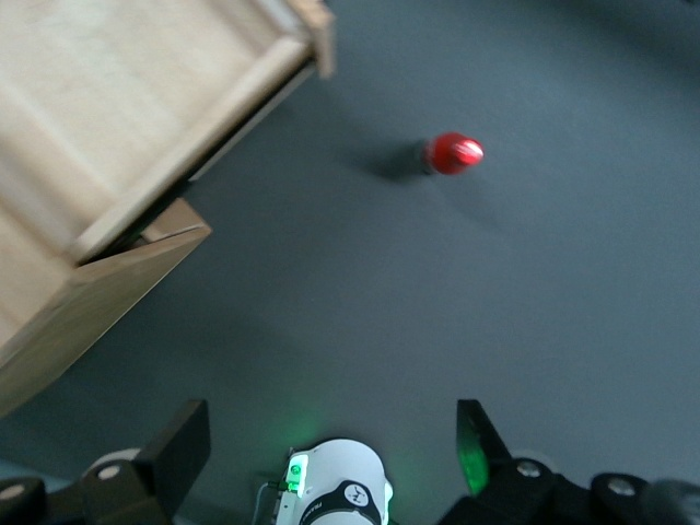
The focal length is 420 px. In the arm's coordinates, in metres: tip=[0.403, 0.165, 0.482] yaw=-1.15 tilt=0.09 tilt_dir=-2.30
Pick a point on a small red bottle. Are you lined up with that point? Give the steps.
Small red bottle: at (453, 153)
Going straight down, the gripper lands at: (338, 230)
Error right in the image: about 0.127 m
Error up in the image: about 0.103 m
Image right, in the arm's axes = (cos(yaw), sin(yaw)) = (cos(-1.15), sin(-1.15)) = (0.408, -0.913)
Image up, in the arm's axes = (-sin(yaw), cos(yaw)) = (0.913, 0.408)
Move = error right * image right + error up * image up = 0.127 * (0.408, -0.913) + 0.103 * (0.913, 0.408) = (0.146, -0.074) m
Goal = tip + move = (0.403, 0.165) + (0.146, -0.074) = (0.549, 0.091) m
Length of the move = sqrt(0.146^2 + (-0.074)^2) = 0.164 m
Lined up (within 0.02 m)? 0.164 >= 0.02, so no
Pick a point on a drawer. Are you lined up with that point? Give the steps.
Drawer: at (132, 119)
Going straight down, the gripper lands at: (338, 230)
Error right in the image: about -0.166 m
Error up in the image: about 0.133 m
Image right, in the arm's axes = (cos(yaw), sin(yaw)) = (cos(-1.15), sin(-1.15)) = (0.408, -0.913)
Image up, in the arm's axes = (-sin(yaw), cos(yaw)) = (0.913, 0.408)
Move = error right * image right + error up * image up = -0.166 * (0.408, -0.913) + 0.133 * (0.913, 0.408) = (0.054, 0.206) m
Goal = tip + move = (0.403, 0.165) + (0.054, 0.206) = (0.457, 0.371) m
Length of the move = sqrt(0.054^2 + 0.206^2) = 0.213 m
Lined up (within 0.02 m)? 0.213 >= 0.02, so no
